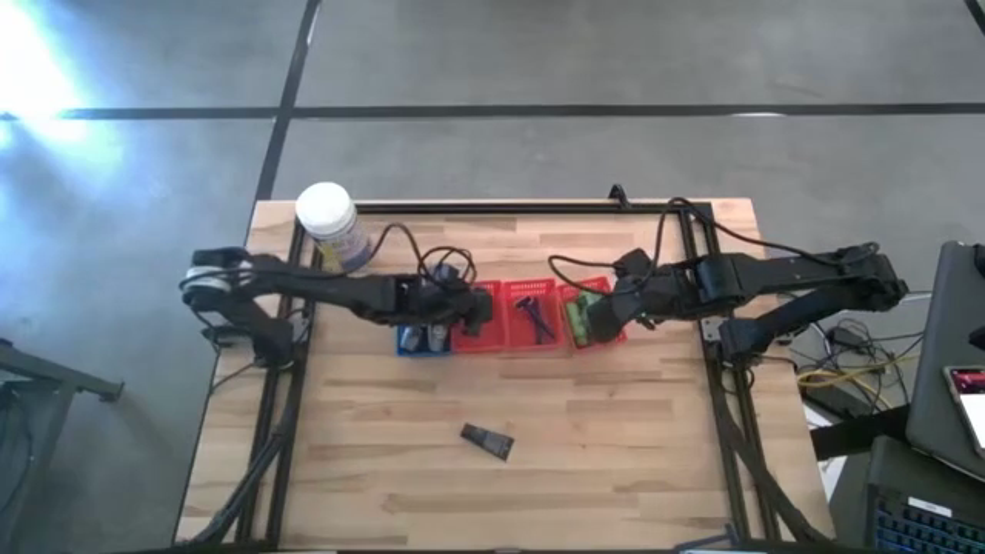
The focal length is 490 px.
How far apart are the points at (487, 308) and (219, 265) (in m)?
0.425
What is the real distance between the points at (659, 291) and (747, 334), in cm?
34.7
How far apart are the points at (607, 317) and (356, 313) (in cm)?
39.5
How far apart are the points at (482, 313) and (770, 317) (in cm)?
50.0
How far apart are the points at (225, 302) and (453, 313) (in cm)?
37.3
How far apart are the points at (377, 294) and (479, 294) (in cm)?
18.9
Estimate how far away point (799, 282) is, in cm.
63.5
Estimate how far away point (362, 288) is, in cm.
76.5
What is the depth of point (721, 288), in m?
0.630
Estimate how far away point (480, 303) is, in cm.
87.6
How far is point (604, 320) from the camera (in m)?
0.759
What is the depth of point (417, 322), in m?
0.839
